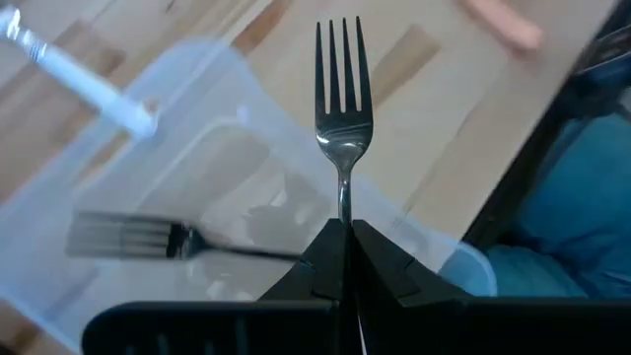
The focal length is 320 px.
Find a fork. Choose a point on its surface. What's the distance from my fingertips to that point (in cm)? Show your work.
Where the fingertips would meet: pixel (347, 236), depth ≈ 11.0 cm
Fork: pixel (112, 236), depth ≈ 20.4 cm
Ahead = object depth − fingertip depth = 20.4 − 11.0 = 9.4 cm
Right of the fingertips ≈ -14.2 cm
Down from the fingertips ≈ 1.7 cm
Straight-line distance = √(ahead² + right² + down²) = √(9.4² + (-14.2)² + 1.7²) = 17.1 cm
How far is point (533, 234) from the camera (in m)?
0.243
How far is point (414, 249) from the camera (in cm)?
22.9
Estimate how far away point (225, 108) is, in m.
0.223
